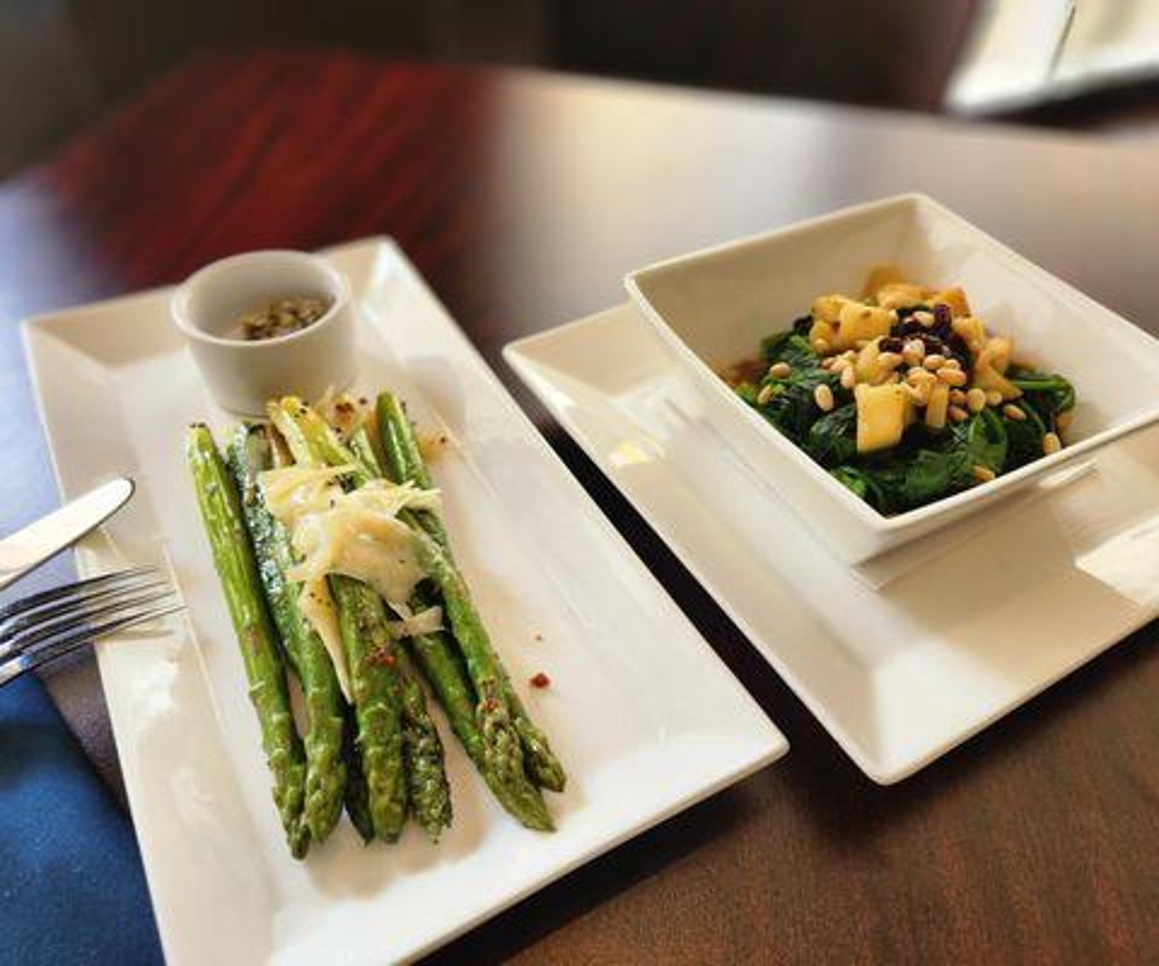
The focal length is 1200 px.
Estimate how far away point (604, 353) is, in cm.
45.6
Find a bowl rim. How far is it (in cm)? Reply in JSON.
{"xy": [257, 259], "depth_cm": 47.0}
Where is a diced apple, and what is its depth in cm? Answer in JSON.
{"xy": [880, 416], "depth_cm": 37.2}
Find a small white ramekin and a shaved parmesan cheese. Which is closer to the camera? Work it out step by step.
Small white ramekin: at (269, 356), depth ≈ 43.0 cm
Shaved parmesan cheese: at (348, 527), depth ≈ 36.1 cm
Depths: 36.1 < 43.0
Closer: shaved parmesan cheese
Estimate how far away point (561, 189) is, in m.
0.61
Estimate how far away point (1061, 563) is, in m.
0.37
